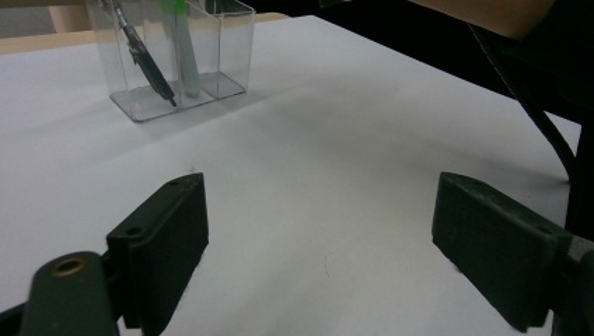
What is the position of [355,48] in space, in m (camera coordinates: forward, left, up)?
(0.527, -0.101, 0.209)

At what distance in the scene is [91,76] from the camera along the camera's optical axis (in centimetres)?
30.7

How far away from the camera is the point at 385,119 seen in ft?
1.158

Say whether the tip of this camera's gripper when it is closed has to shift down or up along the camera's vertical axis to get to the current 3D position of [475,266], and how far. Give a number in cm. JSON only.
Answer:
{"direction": "down", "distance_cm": 1.9}

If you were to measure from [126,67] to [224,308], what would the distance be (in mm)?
188

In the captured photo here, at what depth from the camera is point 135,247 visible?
2.41 inches

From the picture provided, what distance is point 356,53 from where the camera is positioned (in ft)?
1.668

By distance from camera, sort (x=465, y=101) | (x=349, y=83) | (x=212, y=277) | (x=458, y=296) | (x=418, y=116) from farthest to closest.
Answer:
(x=465, y=101) > (x=349, y=83) > (x=418, y=116) > (x=458, y=296) > (x=212, y=277)

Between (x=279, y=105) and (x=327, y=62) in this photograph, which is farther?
(x=327, y=62)

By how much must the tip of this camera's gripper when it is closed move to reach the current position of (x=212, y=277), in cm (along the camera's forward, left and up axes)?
(5.8, 5.7, -5.5)

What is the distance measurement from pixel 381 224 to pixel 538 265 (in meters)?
0.165

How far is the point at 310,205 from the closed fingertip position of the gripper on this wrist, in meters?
0.117

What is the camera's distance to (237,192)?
8.84 inches

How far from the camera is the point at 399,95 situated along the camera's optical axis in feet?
1.354

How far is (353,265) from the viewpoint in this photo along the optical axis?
195 mm

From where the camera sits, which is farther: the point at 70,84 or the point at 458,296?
the point at 70,84

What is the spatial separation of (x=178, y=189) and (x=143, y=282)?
29 millimetres

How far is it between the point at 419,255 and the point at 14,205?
0.260m

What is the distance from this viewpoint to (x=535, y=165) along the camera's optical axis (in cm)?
34.0

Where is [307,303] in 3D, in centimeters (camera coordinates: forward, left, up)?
(17.1, -0.6, -7.6)

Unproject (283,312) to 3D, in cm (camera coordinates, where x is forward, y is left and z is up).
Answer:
(16.4, 0.7, -7.8)

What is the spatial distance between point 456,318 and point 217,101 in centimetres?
27.3

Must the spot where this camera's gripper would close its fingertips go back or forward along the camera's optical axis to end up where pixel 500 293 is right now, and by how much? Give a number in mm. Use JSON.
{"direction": "back", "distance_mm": 39}

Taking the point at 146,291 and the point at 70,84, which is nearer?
the point at 146,291

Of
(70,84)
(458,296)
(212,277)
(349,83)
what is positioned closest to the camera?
(212,277)

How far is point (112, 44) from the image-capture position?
224mm

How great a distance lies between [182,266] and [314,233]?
0.138 metres
